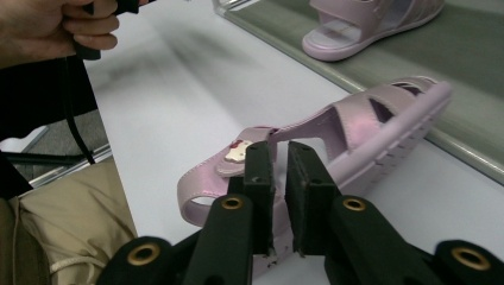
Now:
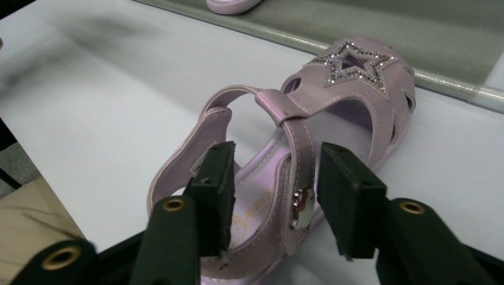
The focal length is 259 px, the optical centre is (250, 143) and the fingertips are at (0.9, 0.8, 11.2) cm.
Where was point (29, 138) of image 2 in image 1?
[115, 135]
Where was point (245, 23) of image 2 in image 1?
[334, 72]
